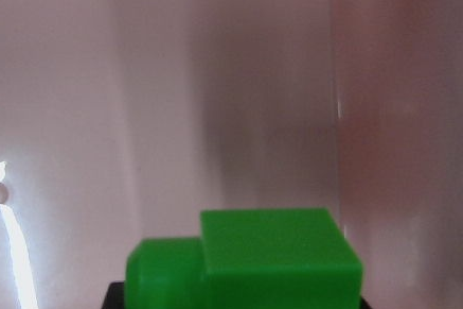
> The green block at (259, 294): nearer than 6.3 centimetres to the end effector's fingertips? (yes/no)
Yes
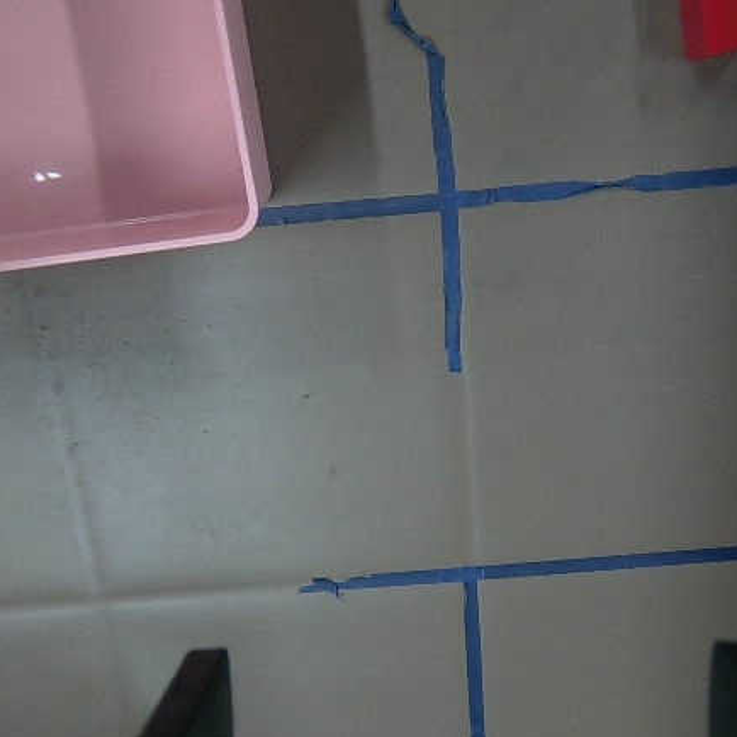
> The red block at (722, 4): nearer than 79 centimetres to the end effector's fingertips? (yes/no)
Yes
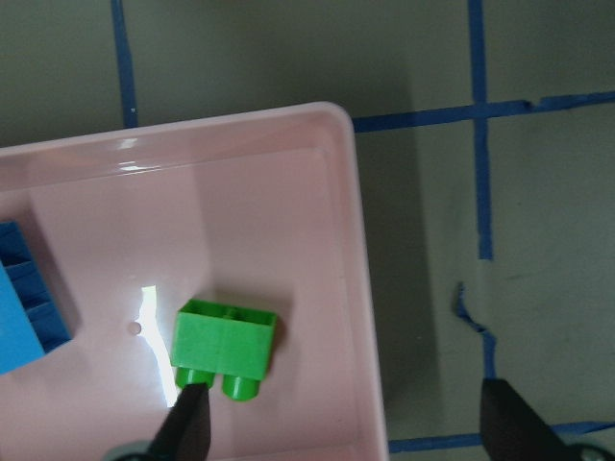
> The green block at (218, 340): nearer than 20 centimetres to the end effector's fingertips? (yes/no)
Yes
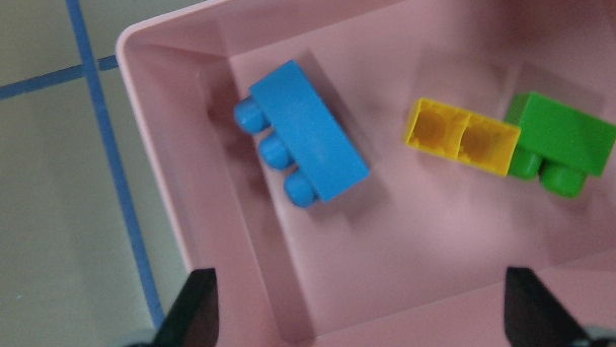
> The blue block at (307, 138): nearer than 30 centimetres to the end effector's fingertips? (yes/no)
Yes
